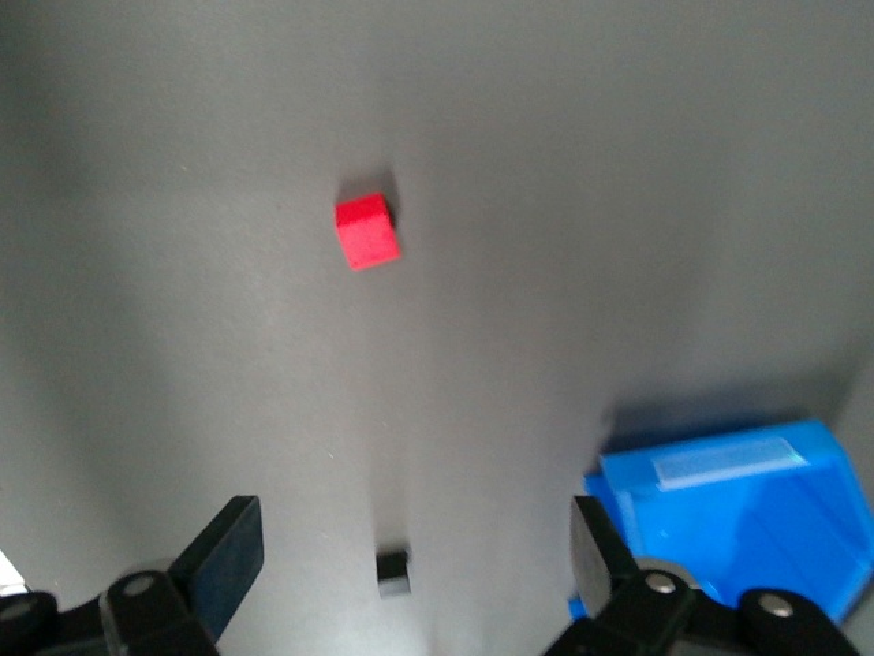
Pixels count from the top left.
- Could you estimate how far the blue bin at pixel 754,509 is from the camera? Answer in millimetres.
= 631
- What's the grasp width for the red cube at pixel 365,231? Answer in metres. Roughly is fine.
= 0.03
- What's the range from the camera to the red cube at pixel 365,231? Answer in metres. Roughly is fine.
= 0.35
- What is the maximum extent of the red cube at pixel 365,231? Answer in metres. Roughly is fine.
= 0.05
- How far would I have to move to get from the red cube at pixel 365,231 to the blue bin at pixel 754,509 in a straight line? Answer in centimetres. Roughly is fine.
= 58
